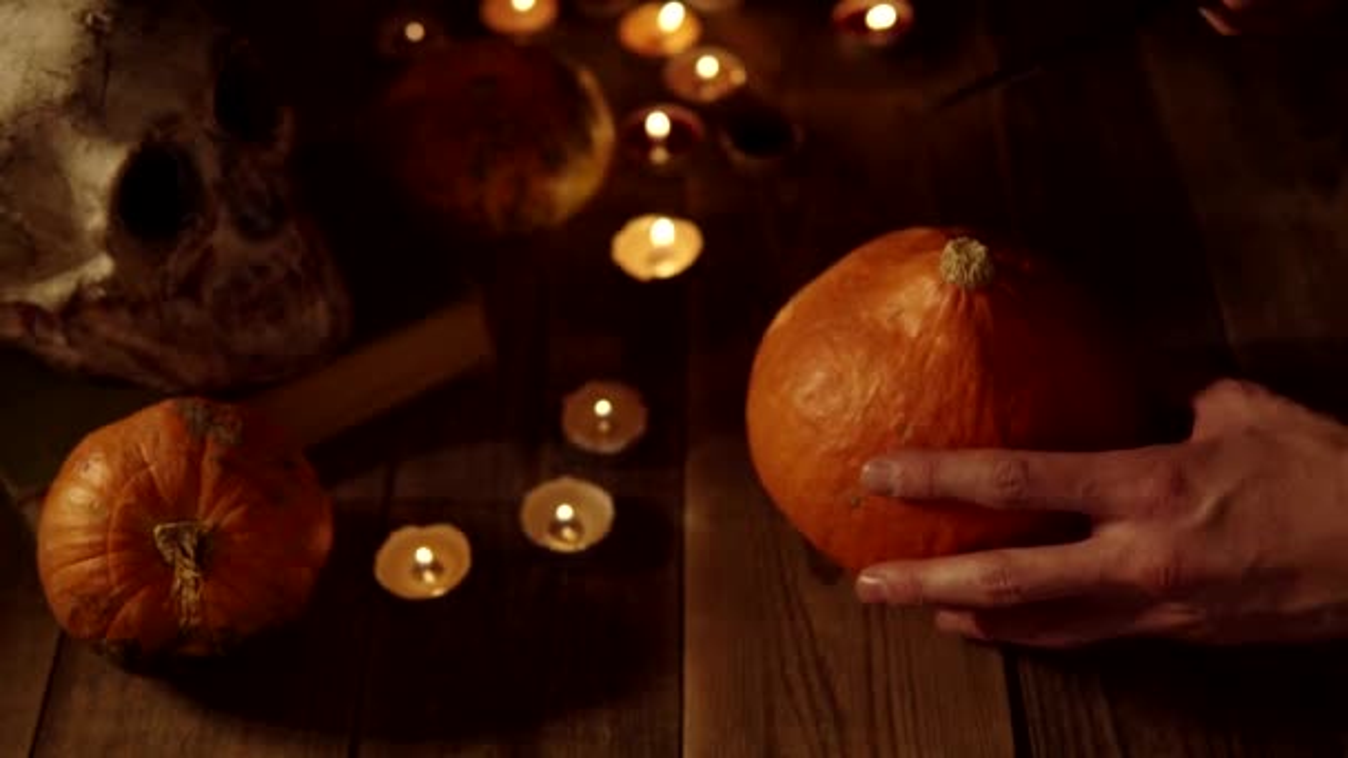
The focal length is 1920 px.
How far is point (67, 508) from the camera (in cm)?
71.4
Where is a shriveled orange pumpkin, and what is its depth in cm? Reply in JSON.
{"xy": [925, 388], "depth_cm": 69.1}
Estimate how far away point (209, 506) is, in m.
0.71
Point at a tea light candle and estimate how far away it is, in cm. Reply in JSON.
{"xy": [422, 561], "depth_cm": 77.9}
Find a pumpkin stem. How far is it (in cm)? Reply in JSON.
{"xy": [185, 566], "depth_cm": 70.7}
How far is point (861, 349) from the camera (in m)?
0.70
